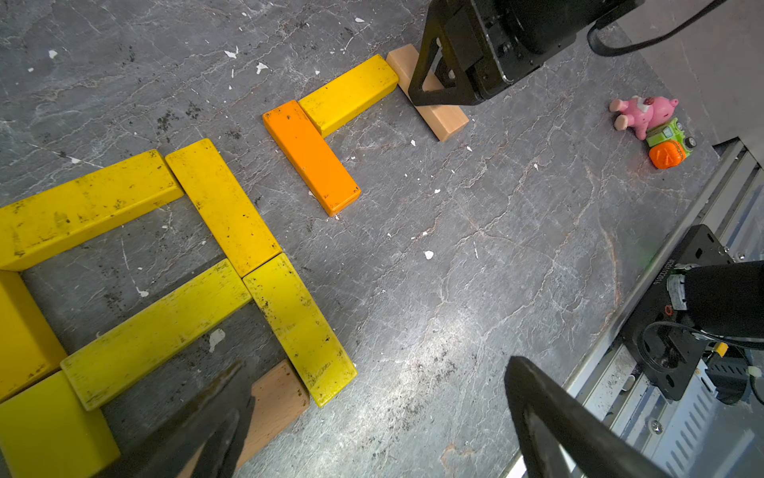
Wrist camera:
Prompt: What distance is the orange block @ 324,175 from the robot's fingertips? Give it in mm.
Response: approx. 143 mm

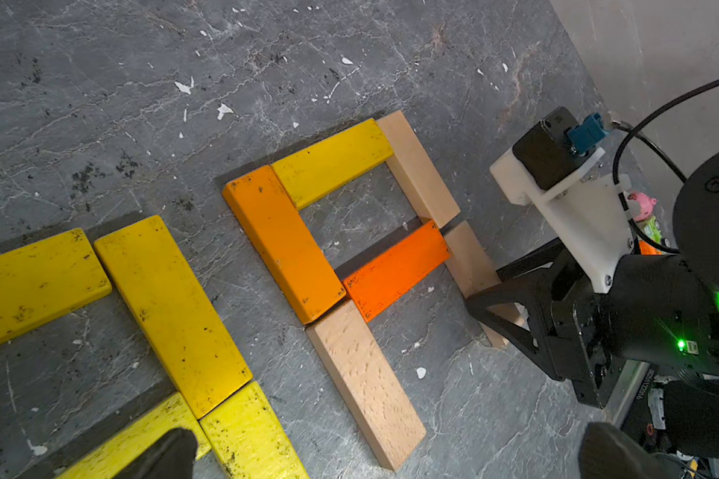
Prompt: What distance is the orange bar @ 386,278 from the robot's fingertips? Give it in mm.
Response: approx. 168 mm

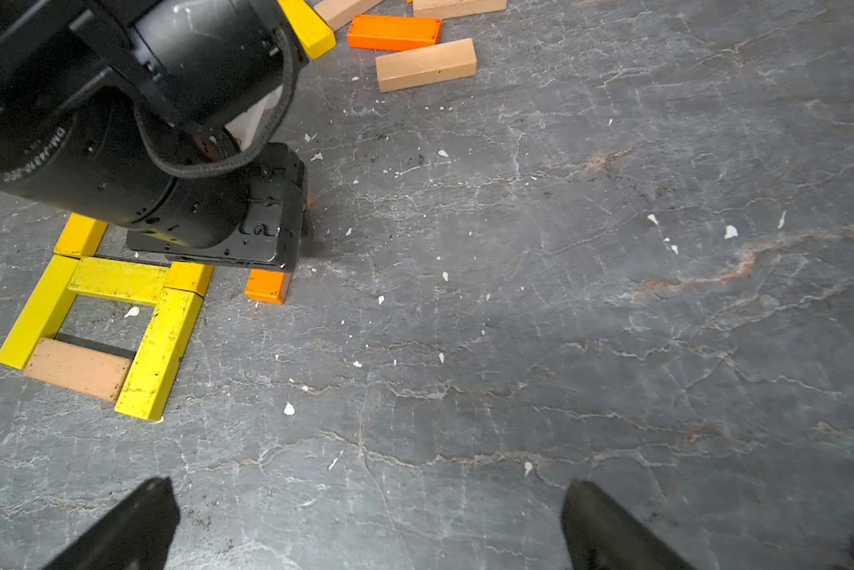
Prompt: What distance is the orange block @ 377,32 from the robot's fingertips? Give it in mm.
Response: approx. 399 mm

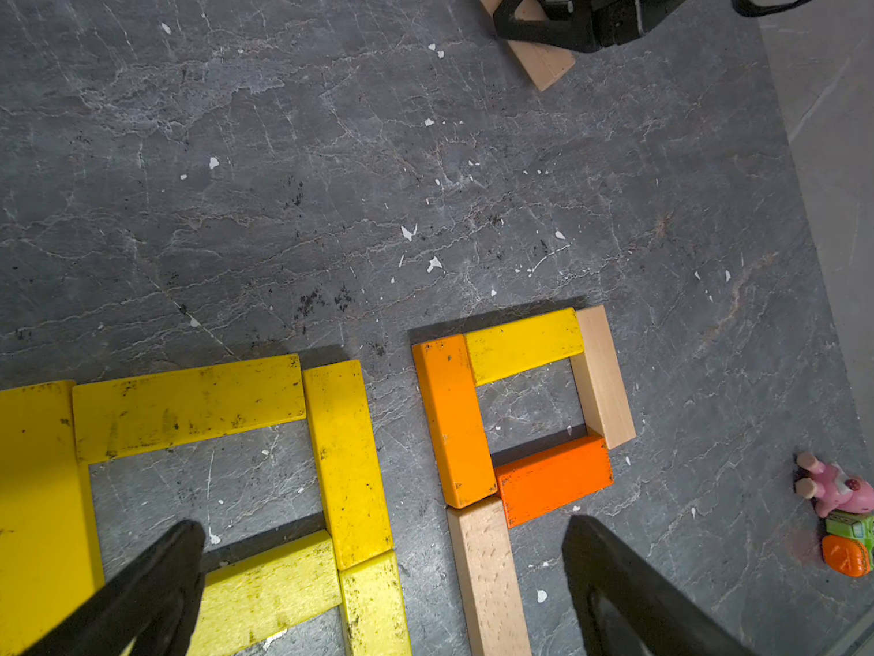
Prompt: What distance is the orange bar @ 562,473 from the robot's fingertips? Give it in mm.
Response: approx. 183 mm

